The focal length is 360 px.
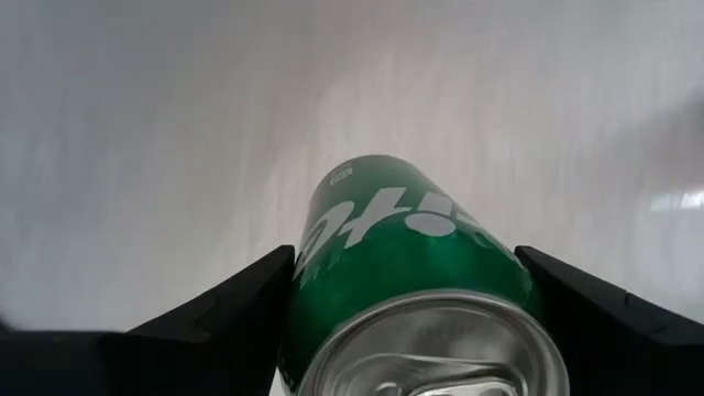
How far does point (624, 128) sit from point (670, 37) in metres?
0.070

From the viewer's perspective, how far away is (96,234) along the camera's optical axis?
0.724ft

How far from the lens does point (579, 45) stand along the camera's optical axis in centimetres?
23.8

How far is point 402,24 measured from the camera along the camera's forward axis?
23.8 centimetres

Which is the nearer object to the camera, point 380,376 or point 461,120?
point 380,376

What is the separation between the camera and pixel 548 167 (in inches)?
8.97

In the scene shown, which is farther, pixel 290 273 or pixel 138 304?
pixel 138 304

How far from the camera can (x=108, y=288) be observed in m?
0.217

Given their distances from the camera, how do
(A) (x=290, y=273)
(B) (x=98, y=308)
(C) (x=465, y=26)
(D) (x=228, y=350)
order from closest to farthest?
(D) (x=228, y=350) → (A) (x=290, y=273) → (B) (x=98, y=308) → (C) (x=465, y=26)

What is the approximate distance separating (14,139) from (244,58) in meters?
0.157

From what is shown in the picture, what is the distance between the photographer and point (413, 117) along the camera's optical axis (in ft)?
0.760

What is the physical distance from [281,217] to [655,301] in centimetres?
23.8

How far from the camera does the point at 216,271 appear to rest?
0.716 ft

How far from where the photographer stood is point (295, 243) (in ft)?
0.732

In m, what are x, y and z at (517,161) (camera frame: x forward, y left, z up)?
(0.228, -0.104, 0.026)

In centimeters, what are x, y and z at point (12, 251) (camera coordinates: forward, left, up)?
(21.9, 21.3, -3.1)

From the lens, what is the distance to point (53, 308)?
0.215 metres

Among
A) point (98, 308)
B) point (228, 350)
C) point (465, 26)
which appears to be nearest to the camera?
point (228, 350)

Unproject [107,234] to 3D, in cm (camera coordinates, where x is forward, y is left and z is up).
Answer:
(22.1, 15.5, -2.1)

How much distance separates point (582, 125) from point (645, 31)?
80 mm

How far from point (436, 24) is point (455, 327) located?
0.225m

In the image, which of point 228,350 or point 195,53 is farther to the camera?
point 195,53

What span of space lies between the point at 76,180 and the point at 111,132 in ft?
0.123
